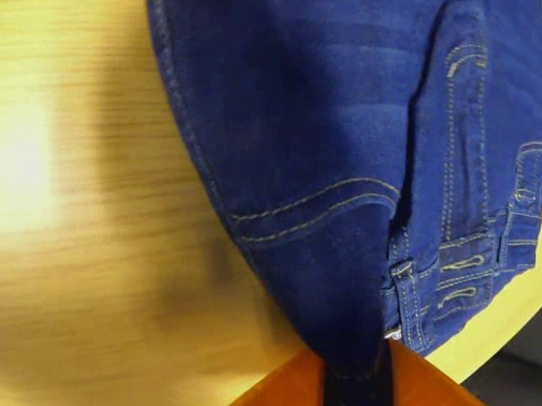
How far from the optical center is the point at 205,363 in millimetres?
114

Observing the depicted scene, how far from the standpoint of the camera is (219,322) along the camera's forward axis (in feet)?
0.366

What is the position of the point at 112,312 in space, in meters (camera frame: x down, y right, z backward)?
(0.040, -0.055, -0.101)

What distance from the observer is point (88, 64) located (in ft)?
0.264

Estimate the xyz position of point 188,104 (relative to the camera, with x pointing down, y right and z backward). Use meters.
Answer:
(-0.030, -0.024, -0.090)

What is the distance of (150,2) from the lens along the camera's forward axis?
7.8 centimetres

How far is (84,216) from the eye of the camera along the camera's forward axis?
0.093 m

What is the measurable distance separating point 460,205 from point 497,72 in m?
0.100

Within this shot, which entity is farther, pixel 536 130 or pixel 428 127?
pixel 536 130

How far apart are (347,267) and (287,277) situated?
0.021 meters

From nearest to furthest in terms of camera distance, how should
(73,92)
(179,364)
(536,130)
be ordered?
(73,92) < (179,364) < (536,130)

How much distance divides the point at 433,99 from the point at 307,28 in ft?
0.210

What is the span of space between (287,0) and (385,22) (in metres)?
0.042

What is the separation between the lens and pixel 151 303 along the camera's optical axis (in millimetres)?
101

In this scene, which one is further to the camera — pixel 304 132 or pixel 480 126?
pixel 480 126

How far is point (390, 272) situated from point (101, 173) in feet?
0.356

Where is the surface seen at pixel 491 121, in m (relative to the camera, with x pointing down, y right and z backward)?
(-0.051, 0.118, -0.153)

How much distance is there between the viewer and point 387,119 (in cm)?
11.3

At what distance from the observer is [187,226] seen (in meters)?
0.102

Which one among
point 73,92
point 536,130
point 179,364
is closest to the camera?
point 73,92

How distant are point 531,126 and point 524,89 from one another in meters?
0.034

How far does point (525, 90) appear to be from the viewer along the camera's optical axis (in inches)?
7.07
